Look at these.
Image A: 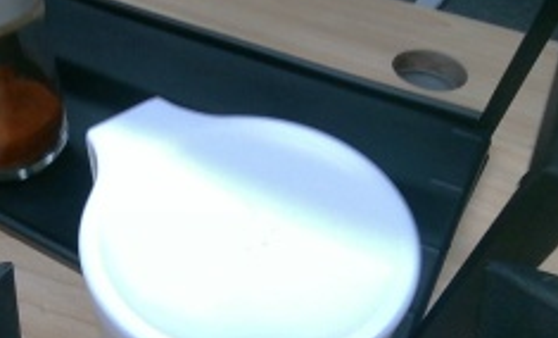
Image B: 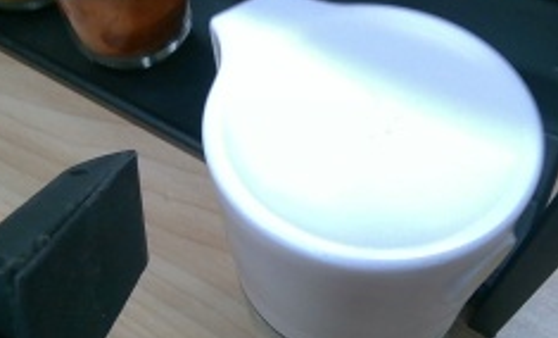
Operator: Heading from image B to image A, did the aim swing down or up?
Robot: up
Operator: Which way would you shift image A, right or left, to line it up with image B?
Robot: right
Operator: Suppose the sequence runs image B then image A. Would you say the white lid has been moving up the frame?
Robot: no
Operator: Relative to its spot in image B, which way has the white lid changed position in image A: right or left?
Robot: left
